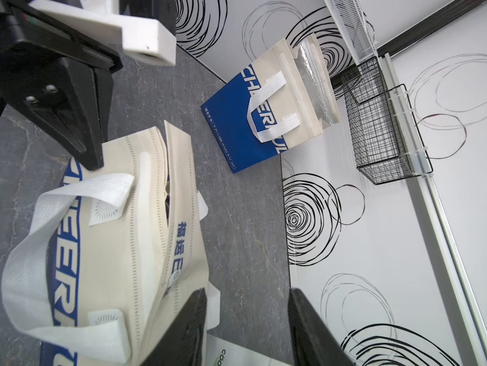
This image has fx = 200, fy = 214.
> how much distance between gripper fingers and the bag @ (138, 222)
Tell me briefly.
4.1 inches from the fingertips.
